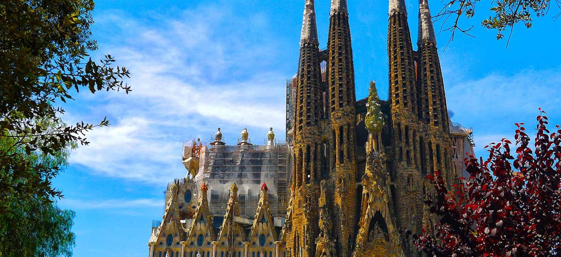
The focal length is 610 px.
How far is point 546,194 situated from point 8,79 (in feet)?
33.4

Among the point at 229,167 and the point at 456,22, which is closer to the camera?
the point at 456,22

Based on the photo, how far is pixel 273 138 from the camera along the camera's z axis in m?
65.9

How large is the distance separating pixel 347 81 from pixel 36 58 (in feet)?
126

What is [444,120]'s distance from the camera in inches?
1821

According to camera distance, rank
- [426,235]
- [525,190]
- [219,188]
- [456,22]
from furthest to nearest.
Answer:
[219,188]
[426,235]
[525,190]
[456,22]

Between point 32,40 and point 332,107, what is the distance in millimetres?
37700

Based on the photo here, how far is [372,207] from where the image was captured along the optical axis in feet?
137

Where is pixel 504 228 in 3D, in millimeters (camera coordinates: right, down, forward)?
(4478, 1999, 12125)

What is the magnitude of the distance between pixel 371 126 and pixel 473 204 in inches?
1254

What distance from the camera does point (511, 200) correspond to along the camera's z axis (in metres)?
12.4

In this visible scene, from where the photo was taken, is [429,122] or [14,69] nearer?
[14,69]

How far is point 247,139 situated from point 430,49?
24.0 meters

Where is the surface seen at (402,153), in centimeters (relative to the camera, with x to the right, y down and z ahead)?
(896, 181, 4459)

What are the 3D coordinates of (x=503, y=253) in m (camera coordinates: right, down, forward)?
(4.48, 2.52, 12.17)

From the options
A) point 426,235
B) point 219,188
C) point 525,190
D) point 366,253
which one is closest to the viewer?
point 525,190

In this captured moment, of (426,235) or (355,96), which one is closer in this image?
(426,235)

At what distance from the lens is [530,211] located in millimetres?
12414

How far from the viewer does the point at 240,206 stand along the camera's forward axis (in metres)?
56.7

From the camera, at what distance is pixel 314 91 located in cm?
4794

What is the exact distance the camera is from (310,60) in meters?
49.1

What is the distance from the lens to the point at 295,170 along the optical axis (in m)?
46.6

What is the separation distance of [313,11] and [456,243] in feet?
132
